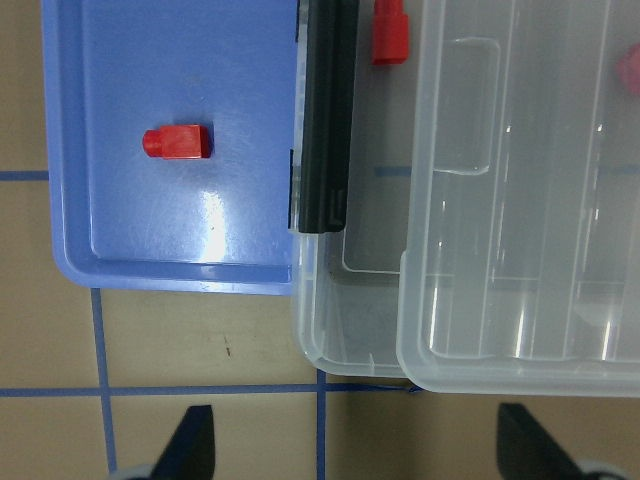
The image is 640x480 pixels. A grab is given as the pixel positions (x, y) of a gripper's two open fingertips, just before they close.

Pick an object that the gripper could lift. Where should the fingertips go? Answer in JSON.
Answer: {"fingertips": [[176, 115], [179, 169]]}

